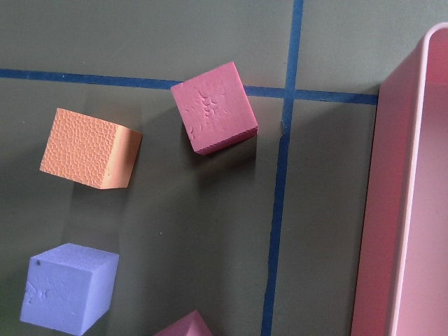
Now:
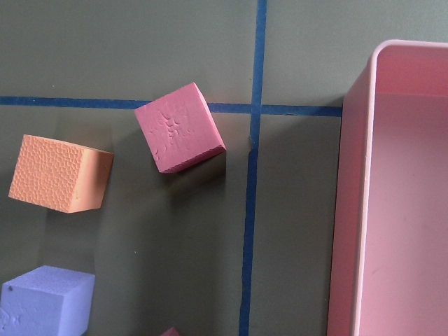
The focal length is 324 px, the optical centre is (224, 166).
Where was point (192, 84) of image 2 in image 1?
[231, 63]
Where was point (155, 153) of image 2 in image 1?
[190, 132]
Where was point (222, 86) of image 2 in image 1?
[256, 69]
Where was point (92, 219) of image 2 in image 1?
[118, 198]
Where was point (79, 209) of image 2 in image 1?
[110, 186]
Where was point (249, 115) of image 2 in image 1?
[282, 99]
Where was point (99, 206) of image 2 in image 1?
[126, 186]
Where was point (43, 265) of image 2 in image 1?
[67, 243]
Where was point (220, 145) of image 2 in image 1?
[256, 126]
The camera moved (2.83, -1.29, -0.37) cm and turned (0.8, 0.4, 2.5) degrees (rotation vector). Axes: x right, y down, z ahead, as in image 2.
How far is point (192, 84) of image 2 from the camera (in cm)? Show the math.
Same point in image 1: (231, 63)
Lens distortion: small
Without the rotation = (231, 63) rotated by (-0.8, -0.4, -2.5) degrees = (224, 68)
Parallax in x = 224 - 192 = 32 px
Pixels from centre = 224 - 224 = 0 px
Depth = (focal length * move right - pixels from centre * move ahead) / parallax = (324 * 2.83 - 0 * (-0.37)) / 32 = (916.92 - 0) / 32 = 916.92 / 32 = 28.7 cm
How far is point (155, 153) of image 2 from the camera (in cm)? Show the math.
Same point in image 1: (190, 132)
Lens distortion: small
Without the rotation = (190, 132) rotated by (-0.8, -0.4, -2.5) degrees = (186, 138)
Parallax in x = 186 - 155 = 31 px
Pixels from centre = 186 - 224 = -38 px
Depth = (focal length * move right - pixels from centre * move ahead) / parallax = (324 * 2.83 - (-38) * (-0.37)) / 31 = (916.92 - 14.06) / 31 = 902.86 / 31 = 29.1 cm
